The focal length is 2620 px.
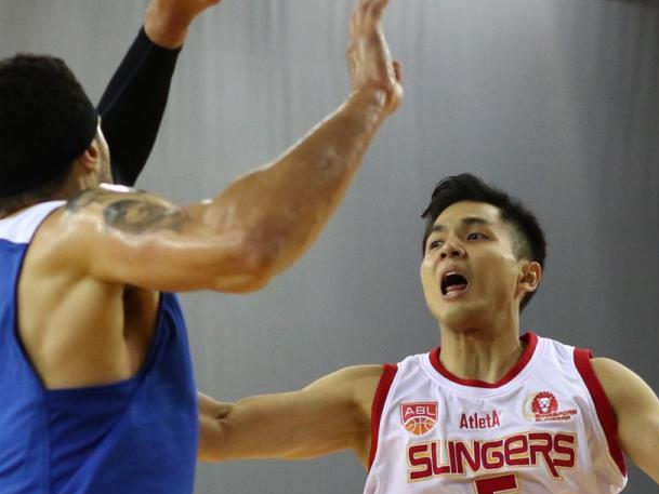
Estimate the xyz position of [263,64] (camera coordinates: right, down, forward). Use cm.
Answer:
(-37, -104, 1489)

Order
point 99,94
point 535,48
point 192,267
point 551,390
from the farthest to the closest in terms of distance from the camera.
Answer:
point 535,48, point 99,94, point 551,390, point 192,267

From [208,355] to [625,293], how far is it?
137 inches

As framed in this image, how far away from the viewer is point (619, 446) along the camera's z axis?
7.66 meters

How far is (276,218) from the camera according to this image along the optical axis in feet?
13.2

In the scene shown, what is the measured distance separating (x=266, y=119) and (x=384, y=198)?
0.91m

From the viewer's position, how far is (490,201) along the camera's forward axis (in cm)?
853

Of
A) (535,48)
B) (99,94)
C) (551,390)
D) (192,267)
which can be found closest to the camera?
(192,267)

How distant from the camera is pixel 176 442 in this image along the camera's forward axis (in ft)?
15.4

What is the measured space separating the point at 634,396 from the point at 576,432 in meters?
0.21

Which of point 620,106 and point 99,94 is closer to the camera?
point 99,94

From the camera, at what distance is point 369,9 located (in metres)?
4.85

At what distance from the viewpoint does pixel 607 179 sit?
54.6 ft

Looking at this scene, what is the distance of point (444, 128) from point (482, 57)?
0.67 meters

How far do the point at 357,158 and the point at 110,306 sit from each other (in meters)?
0.48

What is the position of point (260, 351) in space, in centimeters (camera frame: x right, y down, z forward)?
(-37, 57, 1421)

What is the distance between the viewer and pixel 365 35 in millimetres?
4780

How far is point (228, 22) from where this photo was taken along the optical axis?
1484 cm

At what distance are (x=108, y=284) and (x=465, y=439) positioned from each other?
11.2ft

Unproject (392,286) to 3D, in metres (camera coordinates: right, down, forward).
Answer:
(0.36, 0.23, 15.03)

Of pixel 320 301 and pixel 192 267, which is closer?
pixel 192 267

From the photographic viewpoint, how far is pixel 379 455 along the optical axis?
796 centimetres
